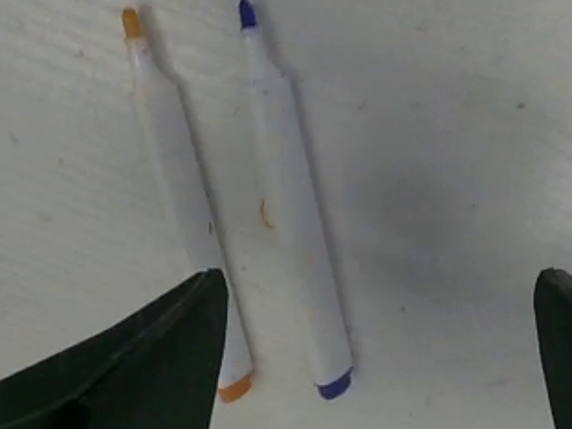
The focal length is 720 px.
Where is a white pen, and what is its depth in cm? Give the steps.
Pixel: (288, 187)
Edge pixels: (248, 3), (335, 397)
Span in pixels = √((335 - 248)² + (397 - 3)²) = 403 px
True span ≈ 11.6 cm
Distance = focal length × true span / span in pixels = 720 × 11.6 / 403 = 20.7 cm
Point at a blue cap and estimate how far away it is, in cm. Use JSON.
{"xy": [332, 389], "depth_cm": 21.4}
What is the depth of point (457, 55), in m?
0.181
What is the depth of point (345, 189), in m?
0.194
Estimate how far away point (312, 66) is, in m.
0.185
